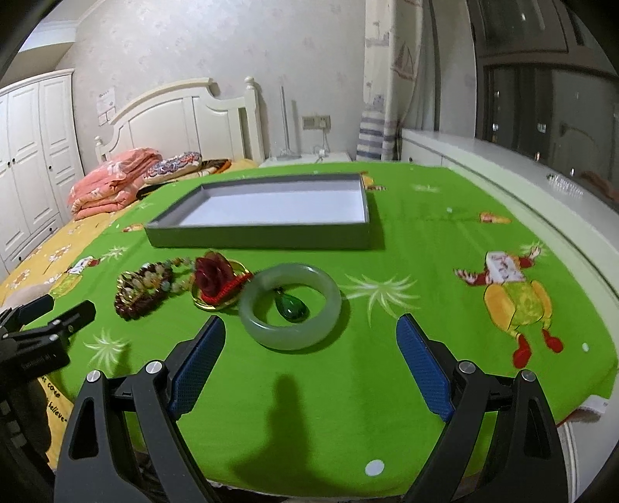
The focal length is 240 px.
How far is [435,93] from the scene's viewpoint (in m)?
0.753

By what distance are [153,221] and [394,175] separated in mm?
440

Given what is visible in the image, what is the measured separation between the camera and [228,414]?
115 mm

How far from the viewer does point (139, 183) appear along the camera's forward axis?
114.2 centimetres

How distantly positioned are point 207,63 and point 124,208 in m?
1.058

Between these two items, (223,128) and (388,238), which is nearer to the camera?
(388,238)

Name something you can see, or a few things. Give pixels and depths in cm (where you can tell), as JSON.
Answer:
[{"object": "white ledge", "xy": [515, 166]}, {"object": "green cloth", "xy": [426, 252], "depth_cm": 23.0}, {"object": "green pendant", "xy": [292, 308], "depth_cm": 17.8}]

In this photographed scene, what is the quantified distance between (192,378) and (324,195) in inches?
12.88

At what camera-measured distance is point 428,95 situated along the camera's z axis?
75.6 cm

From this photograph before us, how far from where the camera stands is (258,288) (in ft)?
0.623

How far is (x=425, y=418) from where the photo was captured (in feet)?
0.337

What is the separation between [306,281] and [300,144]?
1.399 metres

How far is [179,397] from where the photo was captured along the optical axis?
0.061m

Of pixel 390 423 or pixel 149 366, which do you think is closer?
pixel 149 366

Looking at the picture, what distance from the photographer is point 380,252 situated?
0.775 ft

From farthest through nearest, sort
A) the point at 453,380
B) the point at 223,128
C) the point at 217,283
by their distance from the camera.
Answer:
the point at 223,128 → the point at 217,283 → the point at 453,380

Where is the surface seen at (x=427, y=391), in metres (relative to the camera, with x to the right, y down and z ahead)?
(0.044, 0.052, 0.072)

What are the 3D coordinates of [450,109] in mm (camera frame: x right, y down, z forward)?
(622, -652, 783)
